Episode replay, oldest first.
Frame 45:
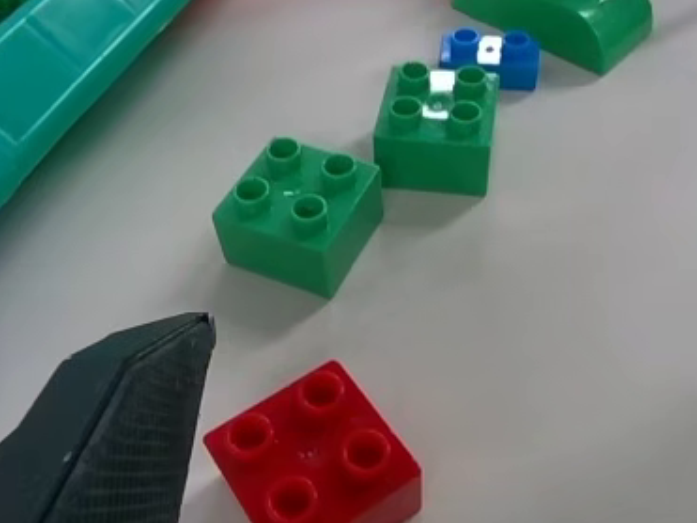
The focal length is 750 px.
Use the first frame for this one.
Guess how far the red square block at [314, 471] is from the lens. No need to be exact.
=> 143 millimetres
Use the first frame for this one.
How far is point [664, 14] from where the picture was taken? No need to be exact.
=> 261 millimetres
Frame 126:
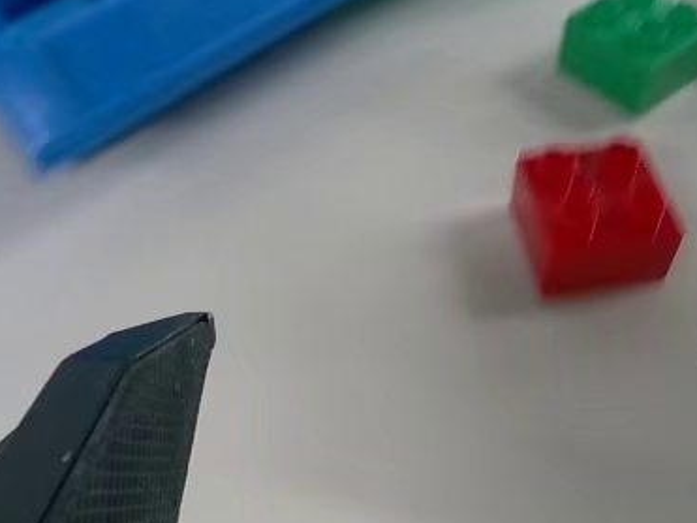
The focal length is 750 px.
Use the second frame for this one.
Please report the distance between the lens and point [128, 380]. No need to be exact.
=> 74 millimetres
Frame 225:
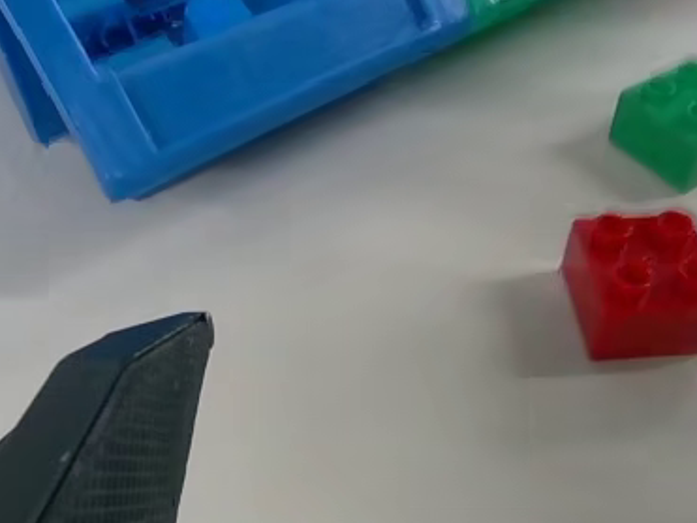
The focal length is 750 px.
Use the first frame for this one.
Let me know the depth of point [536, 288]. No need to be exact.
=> 189 millimetres
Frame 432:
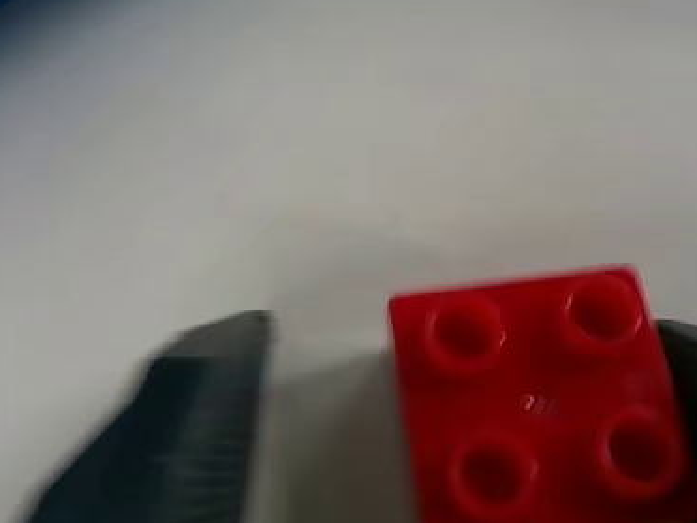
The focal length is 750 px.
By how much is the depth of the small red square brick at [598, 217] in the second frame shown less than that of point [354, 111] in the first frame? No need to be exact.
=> 71 millimetres
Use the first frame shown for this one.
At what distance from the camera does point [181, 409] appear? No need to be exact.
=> 92 millimetres
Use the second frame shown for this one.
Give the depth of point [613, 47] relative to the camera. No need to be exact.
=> 216 millimetres
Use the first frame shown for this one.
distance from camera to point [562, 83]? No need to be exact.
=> 242 millimetres
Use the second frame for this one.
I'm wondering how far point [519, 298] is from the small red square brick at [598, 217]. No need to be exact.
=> 27 millimetres
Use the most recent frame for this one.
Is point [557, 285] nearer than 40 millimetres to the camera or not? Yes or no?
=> no
